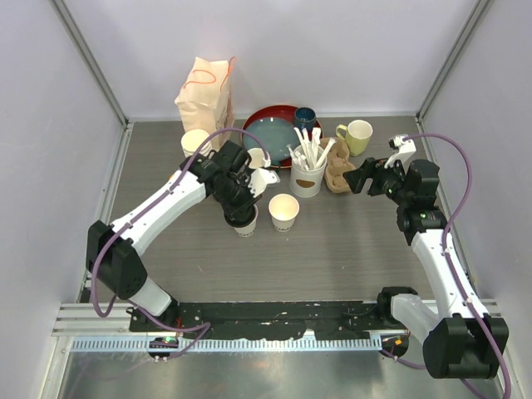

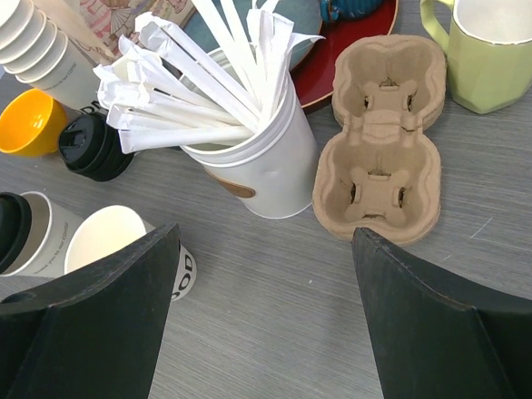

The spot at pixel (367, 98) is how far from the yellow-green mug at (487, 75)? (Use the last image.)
117 millimetres
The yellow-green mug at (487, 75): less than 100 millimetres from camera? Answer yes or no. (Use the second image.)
No
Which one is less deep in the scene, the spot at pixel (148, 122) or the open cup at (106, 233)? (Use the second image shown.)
The spot at pixel (148, 122)
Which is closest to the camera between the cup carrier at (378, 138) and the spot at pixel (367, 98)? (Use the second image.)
The cup carrier at (378, 138)
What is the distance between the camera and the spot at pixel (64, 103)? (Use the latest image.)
517 millimetres
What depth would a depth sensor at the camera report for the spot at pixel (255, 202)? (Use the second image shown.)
353 millimetres
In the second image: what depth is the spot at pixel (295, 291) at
356 millimetres
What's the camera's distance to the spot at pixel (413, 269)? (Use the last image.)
94 millimetres
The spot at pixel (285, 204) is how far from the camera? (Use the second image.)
361 millimetres
